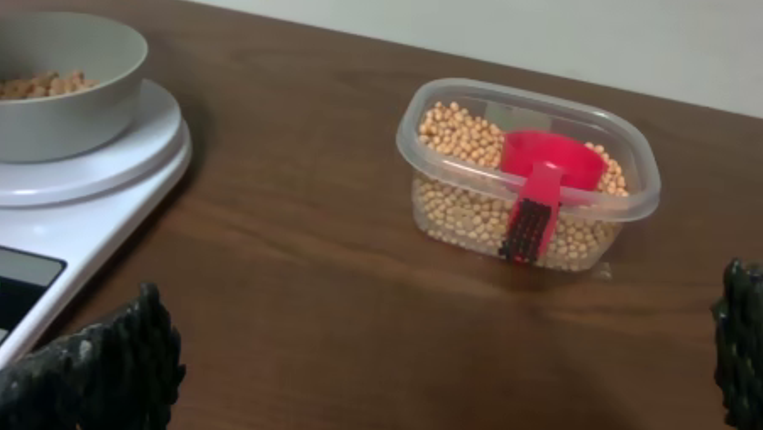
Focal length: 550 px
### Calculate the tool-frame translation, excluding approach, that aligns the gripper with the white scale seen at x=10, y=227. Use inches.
8.6in left, then 3.4in down.

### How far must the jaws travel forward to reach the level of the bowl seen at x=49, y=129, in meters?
Approximately 0.185m.

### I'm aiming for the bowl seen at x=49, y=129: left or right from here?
Left.

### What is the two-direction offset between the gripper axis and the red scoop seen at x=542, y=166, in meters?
0.060m right, then 0.071m down.

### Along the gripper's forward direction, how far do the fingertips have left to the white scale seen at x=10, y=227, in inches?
Approximately 6.4in.

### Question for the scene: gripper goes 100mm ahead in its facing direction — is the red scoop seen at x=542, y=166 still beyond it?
Yes.

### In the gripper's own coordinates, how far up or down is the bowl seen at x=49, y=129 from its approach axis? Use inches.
1.7in down.

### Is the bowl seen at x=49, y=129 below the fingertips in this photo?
No.

